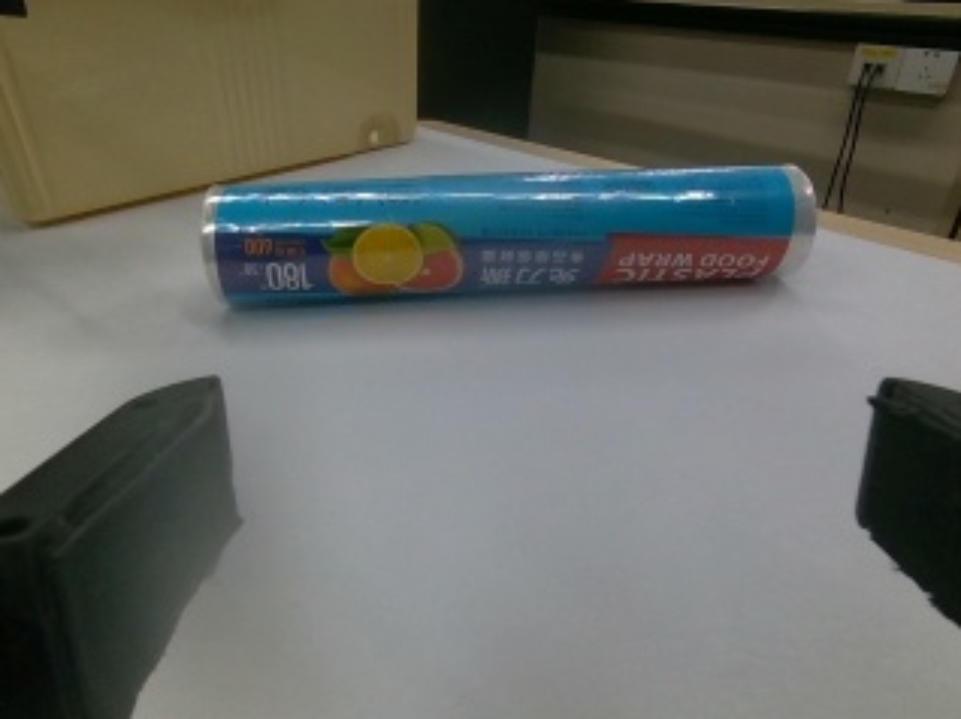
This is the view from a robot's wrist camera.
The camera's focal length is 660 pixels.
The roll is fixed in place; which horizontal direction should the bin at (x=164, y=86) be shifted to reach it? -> right
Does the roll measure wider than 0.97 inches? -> yes
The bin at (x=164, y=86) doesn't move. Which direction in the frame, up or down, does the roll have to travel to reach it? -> up
